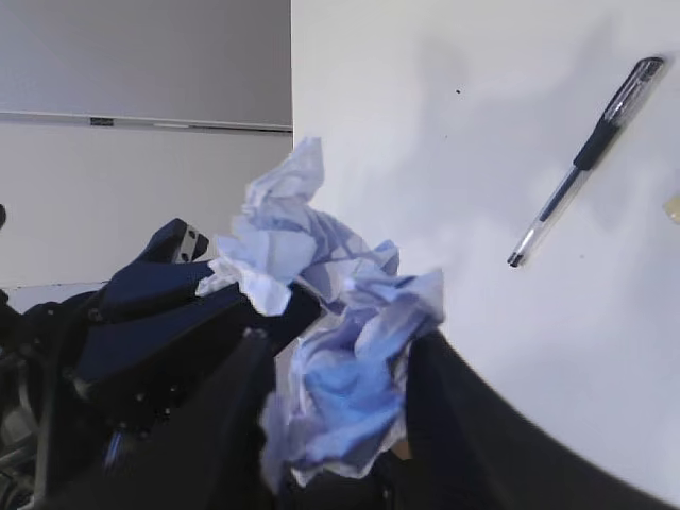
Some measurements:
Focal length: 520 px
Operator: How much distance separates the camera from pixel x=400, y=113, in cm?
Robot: Roughly 50.1 centimeters.
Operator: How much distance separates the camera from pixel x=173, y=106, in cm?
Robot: Roughly 123.8 centimeters.
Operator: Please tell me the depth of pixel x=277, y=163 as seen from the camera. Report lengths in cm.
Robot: Roughly 134.7 centimeters.
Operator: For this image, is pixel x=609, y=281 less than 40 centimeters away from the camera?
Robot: Yes.
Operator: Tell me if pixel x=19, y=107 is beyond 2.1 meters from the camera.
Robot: No.
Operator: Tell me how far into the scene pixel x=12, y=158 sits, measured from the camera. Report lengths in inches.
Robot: Roughly 43.5 inches.
